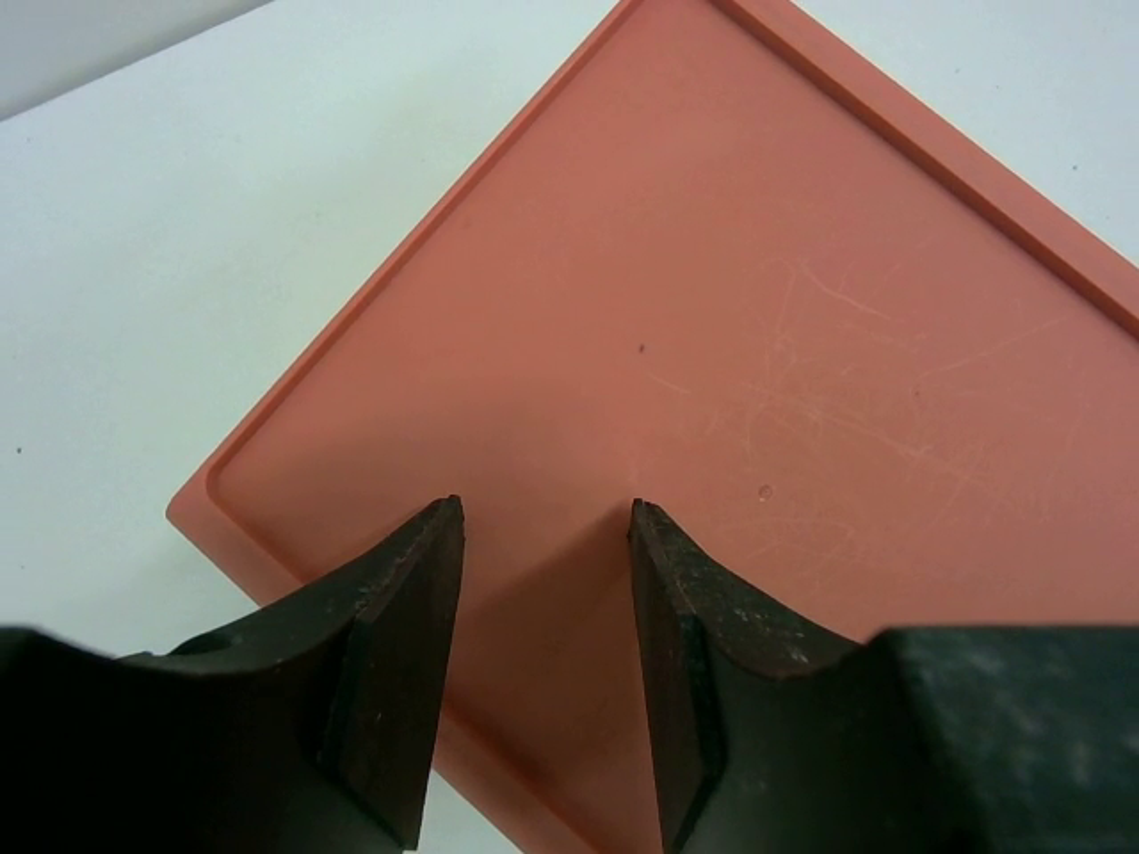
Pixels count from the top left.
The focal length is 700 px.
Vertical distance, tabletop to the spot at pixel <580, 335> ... 14.6 cm.
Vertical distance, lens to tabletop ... 29.6 cm.
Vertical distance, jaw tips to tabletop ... 14.6 cm.
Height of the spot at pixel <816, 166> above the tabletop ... 14.6 cm.
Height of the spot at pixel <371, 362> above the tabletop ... 14.7 cm.
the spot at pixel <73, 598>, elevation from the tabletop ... 0.0 cm.
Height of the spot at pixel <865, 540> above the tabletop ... 14.4 cm.
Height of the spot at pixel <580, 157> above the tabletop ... 14.7 cm.
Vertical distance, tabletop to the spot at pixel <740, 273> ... 14.6 cm.
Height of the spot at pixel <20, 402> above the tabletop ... 0.0 cm.
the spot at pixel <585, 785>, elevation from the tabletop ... 14.3 cm.
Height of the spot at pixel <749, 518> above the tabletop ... 14.5 cm.
